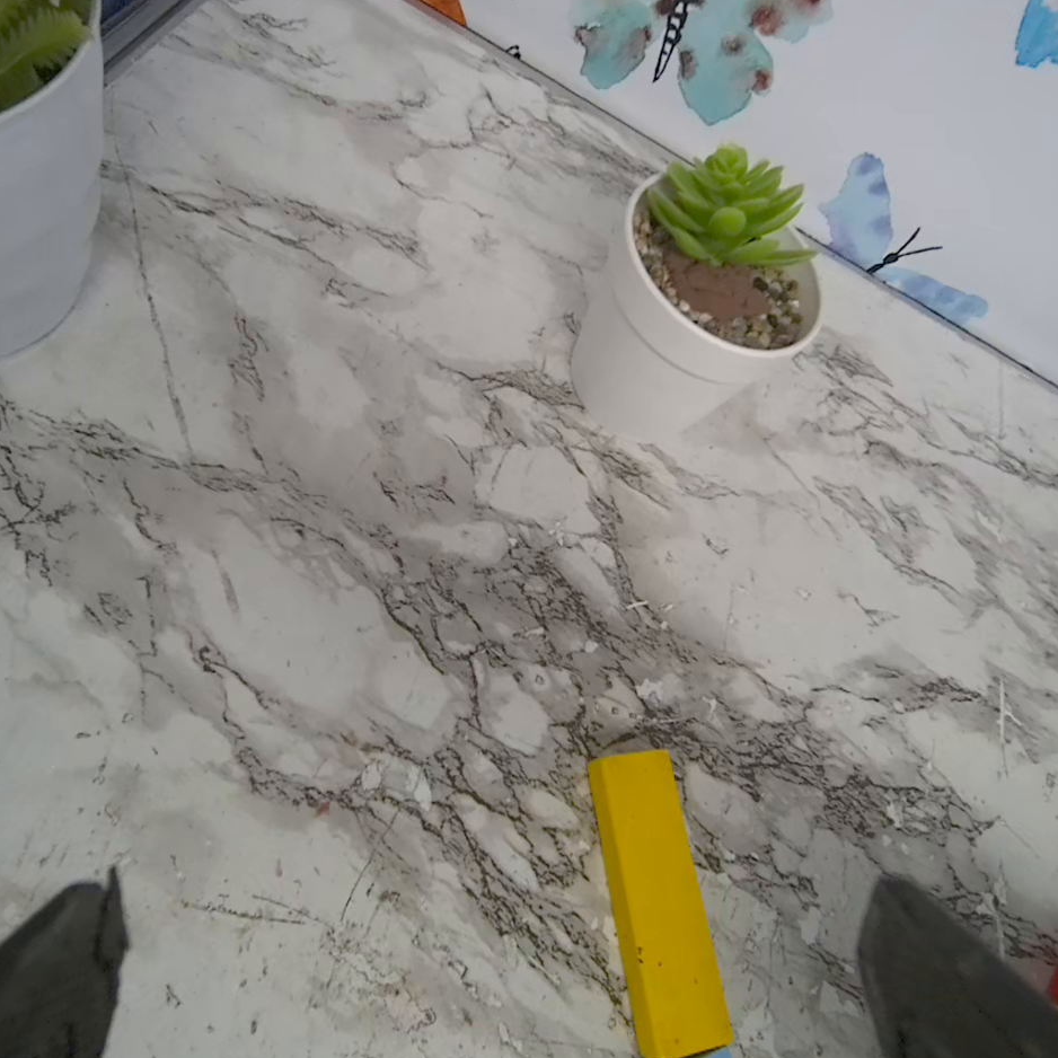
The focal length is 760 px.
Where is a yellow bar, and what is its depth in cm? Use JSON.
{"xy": [671, 972], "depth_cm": 26.0}
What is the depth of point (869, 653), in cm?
35.7
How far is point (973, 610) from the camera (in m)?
0.388
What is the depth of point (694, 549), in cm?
35.3
